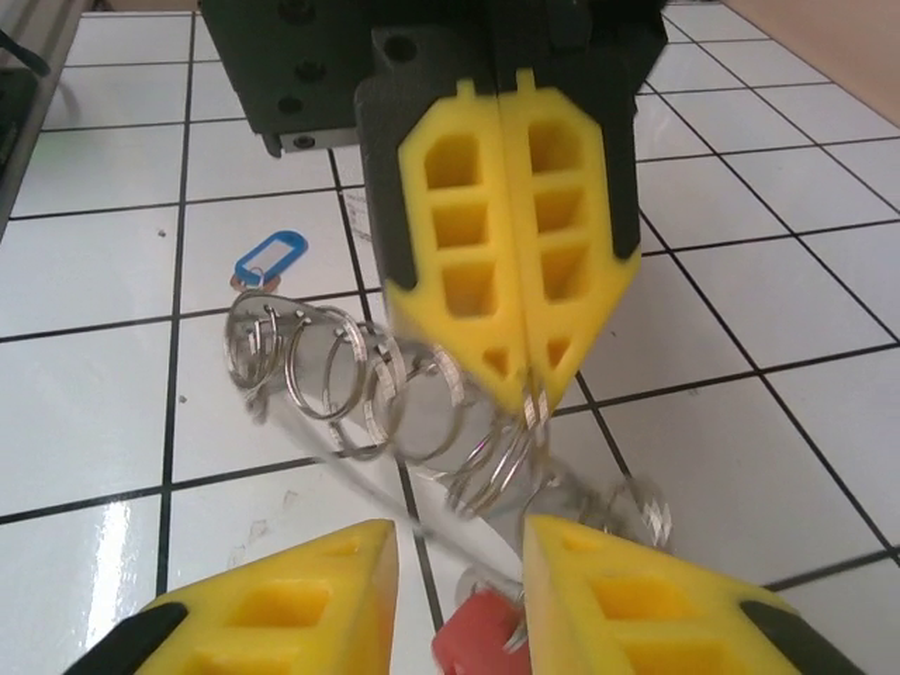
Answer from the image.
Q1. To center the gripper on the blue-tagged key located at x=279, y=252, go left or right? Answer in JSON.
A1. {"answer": "left"}

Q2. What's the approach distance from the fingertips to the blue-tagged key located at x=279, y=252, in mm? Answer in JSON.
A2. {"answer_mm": 250}

